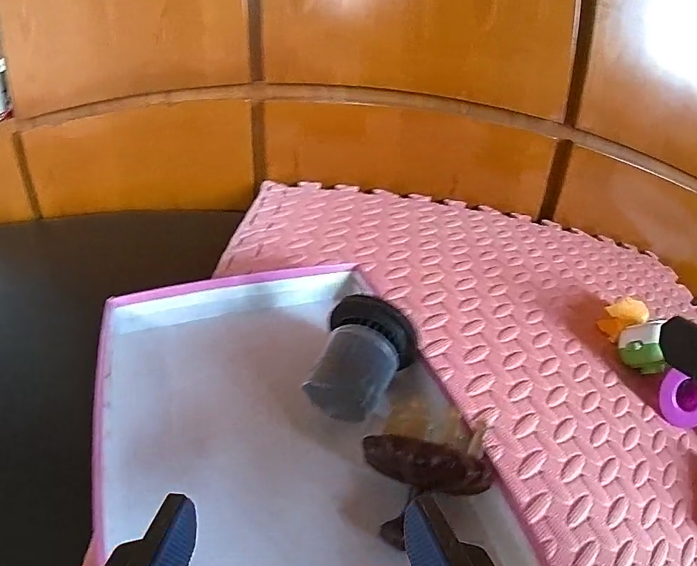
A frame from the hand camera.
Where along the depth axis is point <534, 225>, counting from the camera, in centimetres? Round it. 53
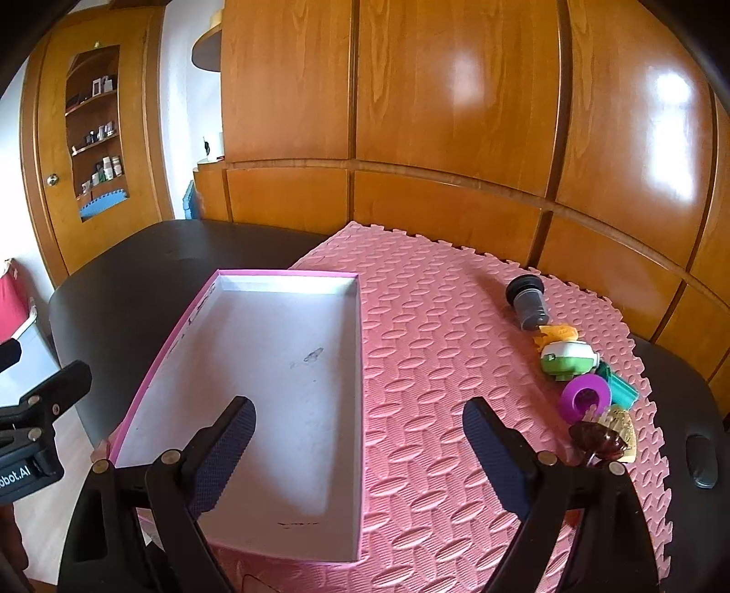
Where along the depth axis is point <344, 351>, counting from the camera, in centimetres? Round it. 27
